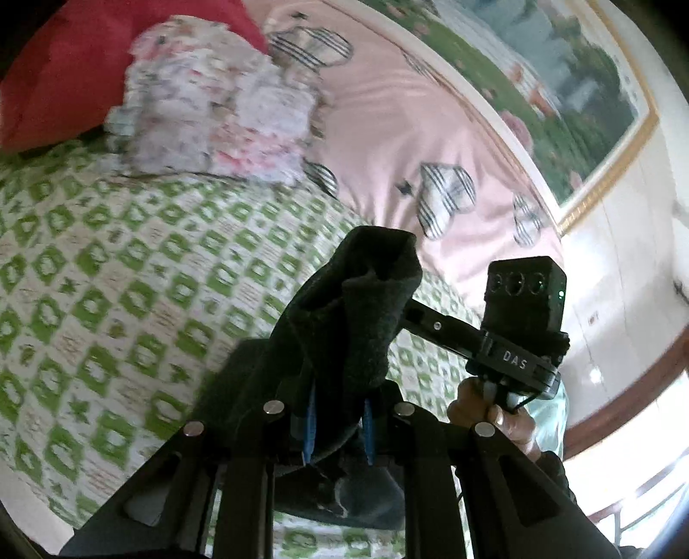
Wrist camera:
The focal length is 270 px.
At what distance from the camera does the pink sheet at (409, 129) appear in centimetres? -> Looks like 50.8 centimeters.
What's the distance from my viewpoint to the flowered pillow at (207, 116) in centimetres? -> Maybe 31.6 centimeters.
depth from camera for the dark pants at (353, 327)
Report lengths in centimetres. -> Its depth is about 8.7 centimeters.
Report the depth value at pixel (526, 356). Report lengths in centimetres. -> 13.1 centimeters.
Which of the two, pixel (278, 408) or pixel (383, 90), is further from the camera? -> Pixel (383, 90) sits farther back.
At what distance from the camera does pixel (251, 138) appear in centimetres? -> 40.2 centimeters, roughly.
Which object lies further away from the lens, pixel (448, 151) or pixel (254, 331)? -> My answer is pixel (448, 151).
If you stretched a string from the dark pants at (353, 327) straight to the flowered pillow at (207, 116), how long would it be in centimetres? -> Roughly 42.2 centimeters in a straight line.
